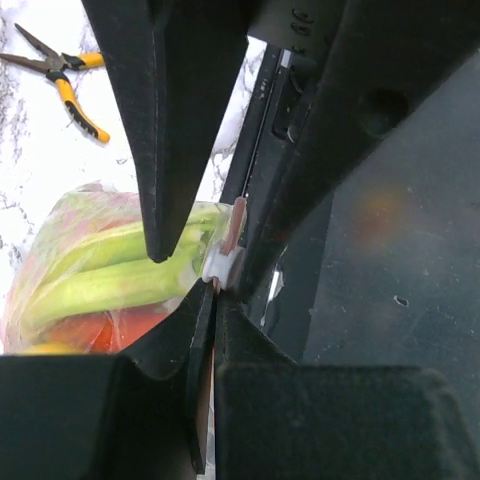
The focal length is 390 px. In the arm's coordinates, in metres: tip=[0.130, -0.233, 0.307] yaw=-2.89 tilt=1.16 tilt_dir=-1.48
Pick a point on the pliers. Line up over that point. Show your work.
Pliers: pixel (55, 62)
Where the gripper would land: (213, 294)
Gap right in the image ≈ -0.105 m
Gap up in the image ≈ 0.286 m
Image right, in the arm's axes = (cos(yaw), sin(yaw)) = (cos(-2.89), sin(-2.89)) = (-0.969, -0.249)
Image up, in the arm's axes = (-sin(yaw), cos(yaw)) = (0.249, -0.969)
Move = gap right × image right + gap up × image up = -0.105 × (-0.969, -0.249) + 0.286 × (0.249, -0.969) = (0.173, -0.251) m
Target = tip + move = (0.130, -0.233) + (0.173, -0.251) = (0.303, -0.484) m
Length of the move = √(0.173² + (-0.251)²) = 0.305 m
Lined up already (within 0.02 m)? 0.305 ≥ 0.02, so no
